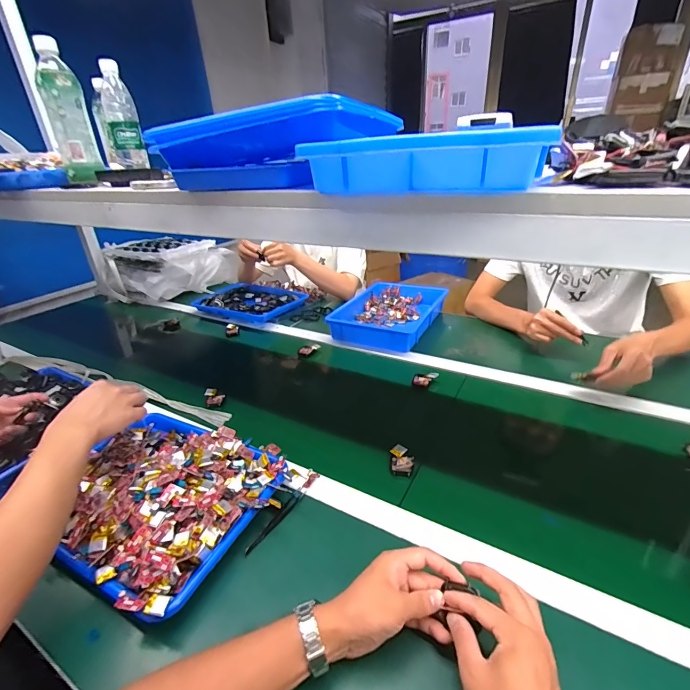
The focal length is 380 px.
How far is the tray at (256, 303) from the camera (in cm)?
127.0
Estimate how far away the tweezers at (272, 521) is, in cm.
52.6
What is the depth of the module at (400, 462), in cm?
61.2
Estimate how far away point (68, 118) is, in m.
0.61
